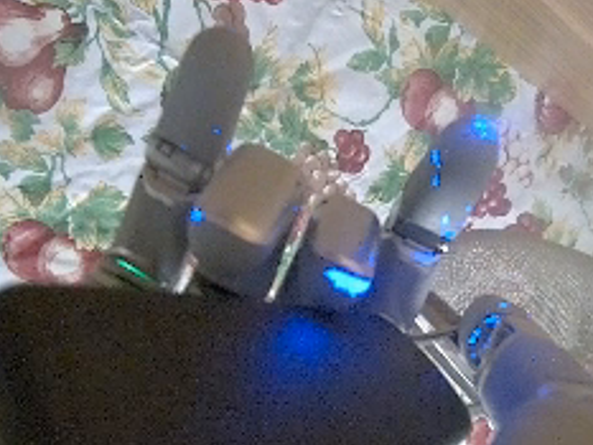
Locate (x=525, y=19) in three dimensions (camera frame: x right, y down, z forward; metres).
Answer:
(0.196, -0.156, 0.497)

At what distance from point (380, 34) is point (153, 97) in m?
0.230

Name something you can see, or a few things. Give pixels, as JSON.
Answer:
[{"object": "dark handle", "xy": [204, 423]}, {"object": "mesh bowl", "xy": [538, 308]}]

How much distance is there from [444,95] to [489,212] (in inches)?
5.52

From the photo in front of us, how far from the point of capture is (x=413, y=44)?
0.604 meters

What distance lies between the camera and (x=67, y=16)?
0.533 m

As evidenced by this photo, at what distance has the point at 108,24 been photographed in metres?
0.540

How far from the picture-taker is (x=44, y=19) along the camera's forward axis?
20.84 inches

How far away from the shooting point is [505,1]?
1.608 ft

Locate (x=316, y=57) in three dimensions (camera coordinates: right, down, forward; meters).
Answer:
(0.022, -0.146, 0.585)

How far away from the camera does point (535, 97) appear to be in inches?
25.59

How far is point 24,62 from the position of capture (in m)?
0.534

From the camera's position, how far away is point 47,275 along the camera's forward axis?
57.6 centimetres

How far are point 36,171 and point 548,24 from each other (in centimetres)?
46.6

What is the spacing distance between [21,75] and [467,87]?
435 mm
